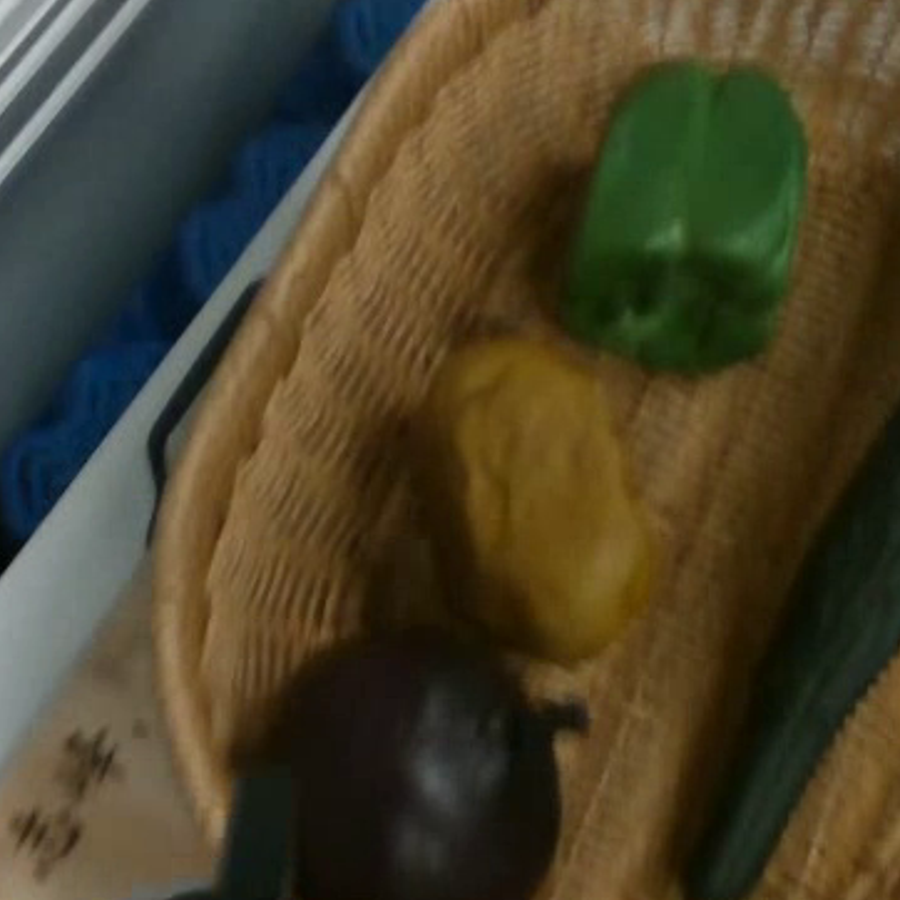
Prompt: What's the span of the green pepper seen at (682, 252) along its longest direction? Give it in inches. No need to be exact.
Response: Around 3 in long.

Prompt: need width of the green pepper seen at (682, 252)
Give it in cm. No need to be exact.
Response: It measures about 6 cm.

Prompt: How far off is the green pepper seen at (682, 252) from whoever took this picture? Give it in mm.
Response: Somewhere near 422 mm.

